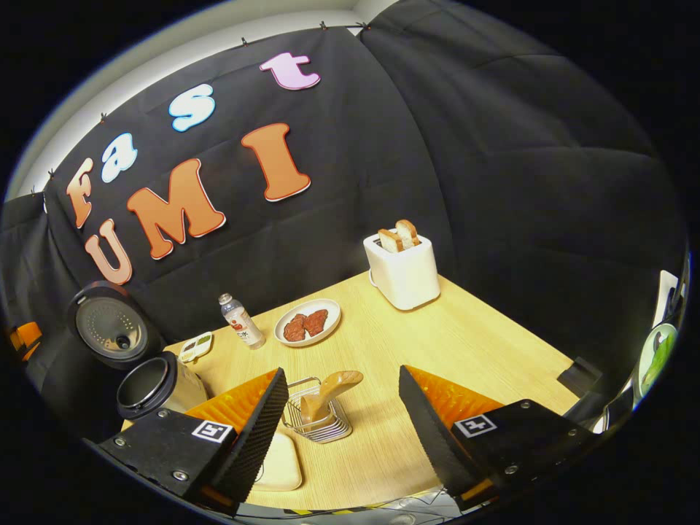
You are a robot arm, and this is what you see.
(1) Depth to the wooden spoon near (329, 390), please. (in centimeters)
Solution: The camera is 19.7 cm from the wooden spoon near (329, 390).
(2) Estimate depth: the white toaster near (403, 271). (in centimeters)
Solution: It's 46.2 cm away.
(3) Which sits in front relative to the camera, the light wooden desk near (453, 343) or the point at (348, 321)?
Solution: Should be the light wooden desk near (453, 343).
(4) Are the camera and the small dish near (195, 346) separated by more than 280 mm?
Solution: Yep.
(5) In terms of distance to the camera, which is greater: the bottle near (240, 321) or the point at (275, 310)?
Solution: The point at (275, 310), I'd say.
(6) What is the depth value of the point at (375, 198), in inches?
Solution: 30.4 in.
